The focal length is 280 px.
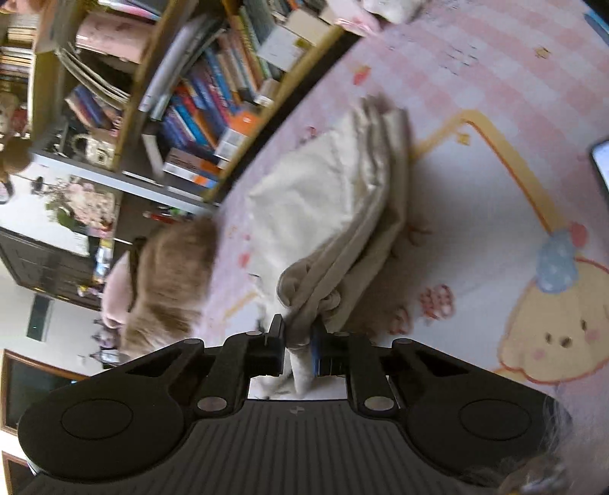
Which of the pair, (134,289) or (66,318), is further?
(66,318)

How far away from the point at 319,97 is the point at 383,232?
346mm

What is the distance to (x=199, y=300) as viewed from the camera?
651 mm

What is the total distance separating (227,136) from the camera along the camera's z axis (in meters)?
0.62

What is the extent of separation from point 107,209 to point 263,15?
0.70 meters

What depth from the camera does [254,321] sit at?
415mm

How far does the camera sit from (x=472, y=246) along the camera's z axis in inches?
6.83

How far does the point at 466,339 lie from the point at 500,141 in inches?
5.93

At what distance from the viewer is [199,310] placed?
0.65 metres

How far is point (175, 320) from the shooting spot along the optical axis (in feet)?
2.17

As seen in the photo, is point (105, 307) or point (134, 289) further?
point (105, 307)

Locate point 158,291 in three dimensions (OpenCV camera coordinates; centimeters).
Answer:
(-33.8, 9.1, 65.2)

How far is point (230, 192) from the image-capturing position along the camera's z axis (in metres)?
0.72

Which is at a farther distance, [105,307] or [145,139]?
[105,307]

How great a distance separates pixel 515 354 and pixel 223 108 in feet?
2.28

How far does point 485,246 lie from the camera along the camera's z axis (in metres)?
0.17

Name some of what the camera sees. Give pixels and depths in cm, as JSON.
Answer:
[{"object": "cream garment", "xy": [324, 198], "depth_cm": 32.0}]

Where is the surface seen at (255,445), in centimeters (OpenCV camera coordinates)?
(-0.7, 3.6, 4.5)
